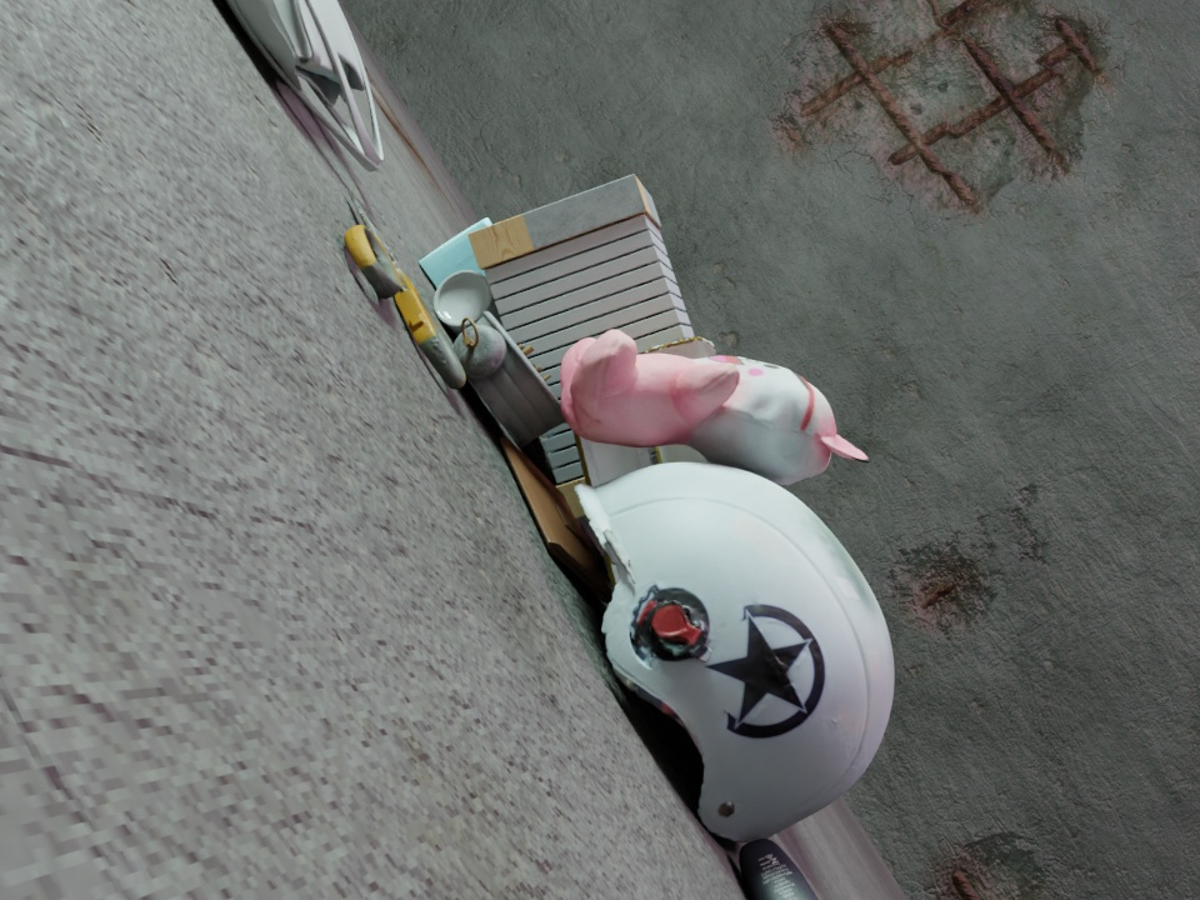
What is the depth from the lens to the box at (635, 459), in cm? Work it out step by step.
Edges: (715, 348), (575, 526)
Physical size across the view ≈ 17.9 cm
Size in pixels = sqrt((715 - 575)^2 + (526 - 348)^2) = 226 px
Focal length ≈ 1150 px
Distance from the camera = focal length * physical size / size in pixels = 1150 * 17.9 / 226 = 91.1 cm
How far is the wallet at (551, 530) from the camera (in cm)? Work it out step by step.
Edges: (500, 437), (605, 603)
Physical size across the view ≈ 14.1 cm
Size in pixels = sqrt((605 - 500)^2 + (603 - 437)^2) = 196 px
Distance from the camera = focal length * physical size / size in pixels = 1150 * 14.1 / 196 = 82.7 cm
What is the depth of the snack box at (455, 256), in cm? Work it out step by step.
Edges: (420, 268), (492, 222)
Physical size across the view ≈ 8.6 cm
Size in pixels = sqrt((492 - 420)^2 + (268 - 222)^2) = 85 px
Distance from the camera = focal length * physical size / size in pixels = 1150 * 8.6 / 85 = 116.4 cm
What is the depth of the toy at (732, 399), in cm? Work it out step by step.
Edges: (561, 387), (867, 457)
Physical size across the view ≈ 22.5 cm
Size in pixels = sqrt((867 - 561)^2 + (457 - 387)^2) = 314 px
Distance from the camera = focal length * physical size / size in pixels = 1150 * 22.5 / 314 = 82.4 cm
